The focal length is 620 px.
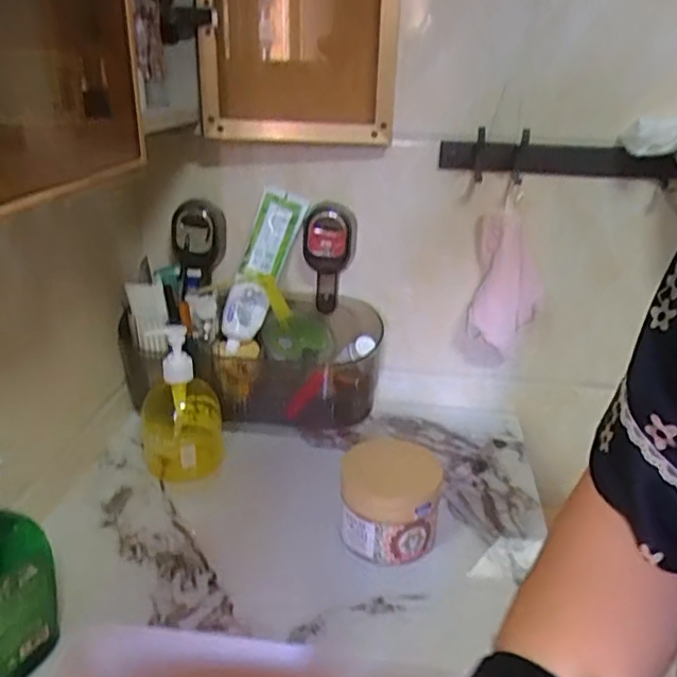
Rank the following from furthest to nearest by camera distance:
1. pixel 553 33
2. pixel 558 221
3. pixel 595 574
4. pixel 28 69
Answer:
pixel 558 221
pixel 553 33
pixel 28 69
pixel 595 574

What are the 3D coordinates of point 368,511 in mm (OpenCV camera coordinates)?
(27, 155, 550)

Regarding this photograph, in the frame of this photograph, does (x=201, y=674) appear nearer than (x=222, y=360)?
Yes

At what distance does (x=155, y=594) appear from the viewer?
0.532 metres

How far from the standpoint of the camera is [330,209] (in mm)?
711

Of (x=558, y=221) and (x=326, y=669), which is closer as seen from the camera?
(x=326, y=669)

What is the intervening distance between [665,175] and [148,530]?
0.645m

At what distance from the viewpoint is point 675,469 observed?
30.2 centimetres

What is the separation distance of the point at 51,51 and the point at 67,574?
1.395 feet

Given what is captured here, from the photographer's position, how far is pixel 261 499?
663mm

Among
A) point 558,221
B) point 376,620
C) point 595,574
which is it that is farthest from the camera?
point 558,221

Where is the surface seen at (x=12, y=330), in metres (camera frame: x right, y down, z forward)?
(-0.410, -0.010, 0.773)

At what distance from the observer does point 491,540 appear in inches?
23.75

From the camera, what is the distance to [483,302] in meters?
0.705

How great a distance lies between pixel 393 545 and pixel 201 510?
20.5cm

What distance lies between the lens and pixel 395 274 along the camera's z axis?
751 mm

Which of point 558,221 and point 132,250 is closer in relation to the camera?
point 558,221

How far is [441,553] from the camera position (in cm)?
58.9

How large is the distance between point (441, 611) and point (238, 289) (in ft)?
1.309

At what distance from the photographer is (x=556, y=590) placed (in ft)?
1.136

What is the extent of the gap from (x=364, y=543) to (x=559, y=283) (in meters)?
0.365

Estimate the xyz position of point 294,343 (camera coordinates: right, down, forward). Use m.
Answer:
(-0.056, 0.006, 0.783)

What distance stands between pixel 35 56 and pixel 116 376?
22.61 inches
